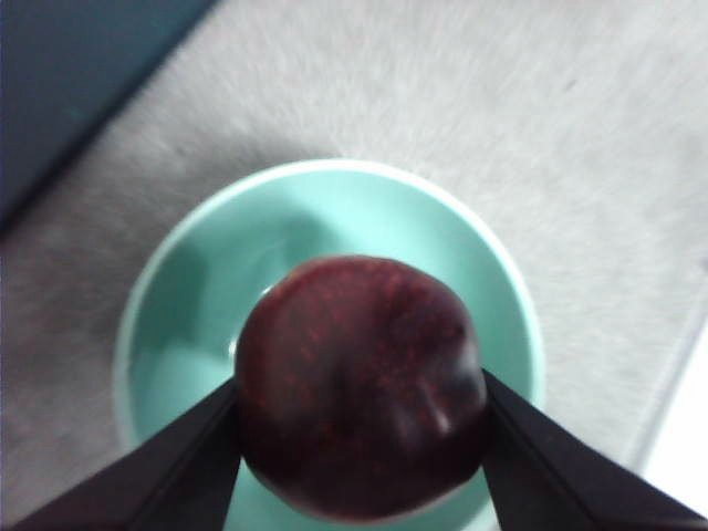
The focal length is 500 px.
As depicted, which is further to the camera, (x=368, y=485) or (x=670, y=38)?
(x=670, y=38)

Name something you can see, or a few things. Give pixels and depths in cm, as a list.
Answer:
- bowl (177, 332): 15.9 cm
- plum (361, 386): 9.5 cm

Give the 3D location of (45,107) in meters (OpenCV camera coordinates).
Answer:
(-0.122, -0.061, 0.194)

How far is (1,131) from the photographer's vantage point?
0.19m

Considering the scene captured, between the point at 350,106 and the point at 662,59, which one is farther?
the point at 662,59

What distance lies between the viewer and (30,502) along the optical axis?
173mm

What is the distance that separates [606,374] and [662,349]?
3.1 centimetres

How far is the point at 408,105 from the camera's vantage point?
225 mm

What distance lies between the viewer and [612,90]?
0.25m

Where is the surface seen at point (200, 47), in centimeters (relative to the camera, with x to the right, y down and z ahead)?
(-6.8, -9.3, 21.3)

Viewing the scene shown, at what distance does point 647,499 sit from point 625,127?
0.714 ft

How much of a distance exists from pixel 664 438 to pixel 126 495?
22.7cm

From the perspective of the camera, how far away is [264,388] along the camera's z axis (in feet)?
0.32

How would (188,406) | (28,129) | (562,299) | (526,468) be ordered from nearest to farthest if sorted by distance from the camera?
1. (526,468)
2. (188,406)
3. (28,129)
4. (562,299)

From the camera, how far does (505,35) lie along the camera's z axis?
0.24 metres

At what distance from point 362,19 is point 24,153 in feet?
0.49

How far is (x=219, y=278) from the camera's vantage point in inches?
6.83

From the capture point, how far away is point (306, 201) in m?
0.17
